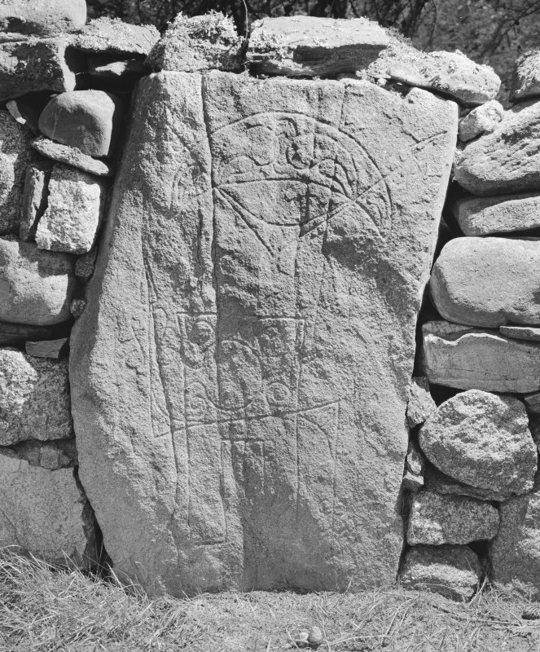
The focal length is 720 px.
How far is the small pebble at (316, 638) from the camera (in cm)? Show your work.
Opposite edges: (315, 626), (315, 648)
Actual span: about 6.2 cm
Apparent span = 648 - 626 = 22 px
Depth = focal length * actual span / apparent span = 720 * 6.2 / 22 = 202.9 cm
